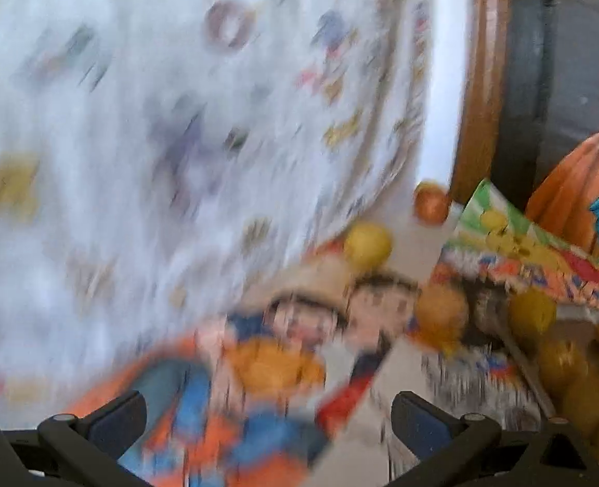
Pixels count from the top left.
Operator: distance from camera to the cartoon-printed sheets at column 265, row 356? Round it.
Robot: About 0.29 meters
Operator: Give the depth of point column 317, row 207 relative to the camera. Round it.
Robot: About 0.36 meters
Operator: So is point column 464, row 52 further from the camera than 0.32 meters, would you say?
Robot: Yes
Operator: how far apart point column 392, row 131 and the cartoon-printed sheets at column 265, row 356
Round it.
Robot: About 0.33 meters
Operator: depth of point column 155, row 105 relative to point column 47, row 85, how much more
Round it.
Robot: About 0.05 meters
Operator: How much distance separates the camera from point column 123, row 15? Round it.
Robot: About 0.15 meters
